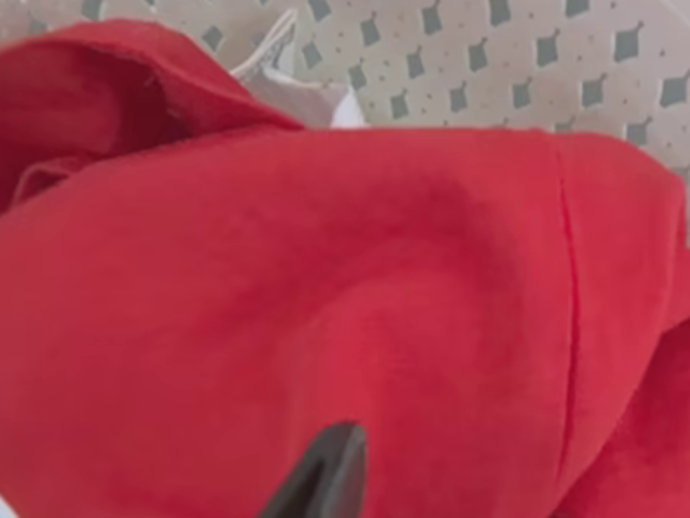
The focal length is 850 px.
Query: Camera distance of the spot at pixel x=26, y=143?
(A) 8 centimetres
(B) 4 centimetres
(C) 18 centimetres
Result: (C) 18 centimetres
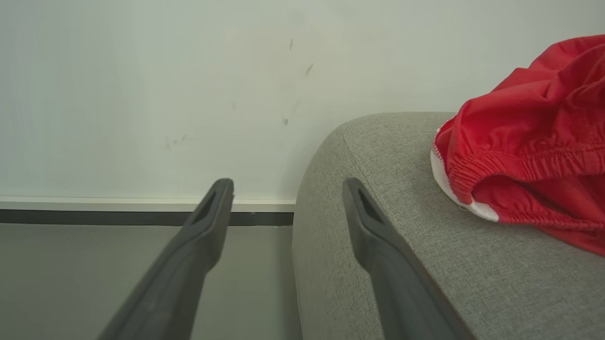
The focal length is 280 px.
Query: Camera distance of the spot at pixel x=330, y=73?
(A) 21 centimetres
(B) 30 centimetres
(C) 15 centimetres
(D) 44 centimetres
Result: (D) 44 centimetres
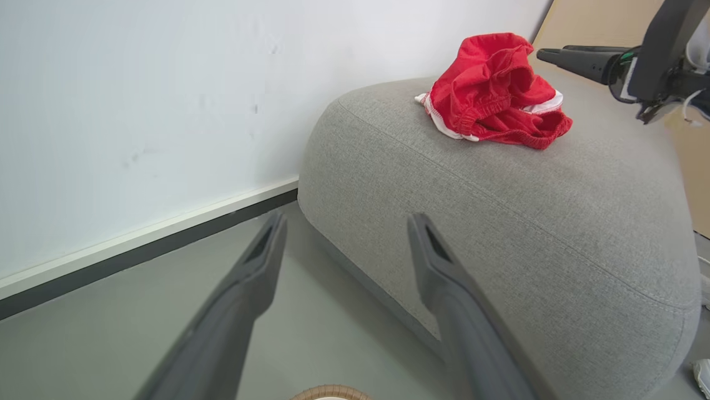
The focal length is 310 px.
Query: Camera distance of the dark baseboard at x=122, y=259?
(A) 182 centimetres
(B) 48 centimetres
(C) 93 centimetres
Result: (B) 48 centimetres
